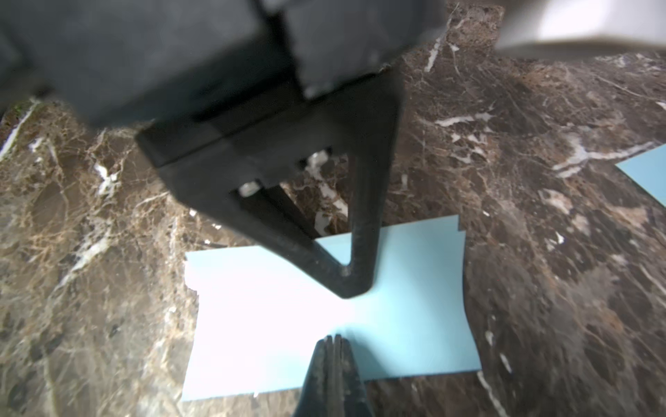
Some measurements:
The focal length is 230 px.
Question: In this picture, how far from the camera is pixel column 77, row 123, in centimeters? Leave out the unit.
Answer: 17.2

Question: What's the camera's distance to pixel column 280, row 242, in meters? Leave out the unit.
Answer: 0.079

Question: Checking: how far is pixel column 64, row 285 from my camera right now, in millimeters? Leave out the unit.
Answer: 117

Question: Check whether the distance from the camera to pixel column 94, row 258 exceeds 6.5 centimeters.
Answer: Yep.

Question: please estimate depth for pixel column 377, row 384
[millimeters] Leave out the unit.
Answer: 95

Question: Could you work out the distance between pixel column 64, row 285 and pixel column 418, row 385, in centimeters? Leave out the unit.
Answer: 17.4

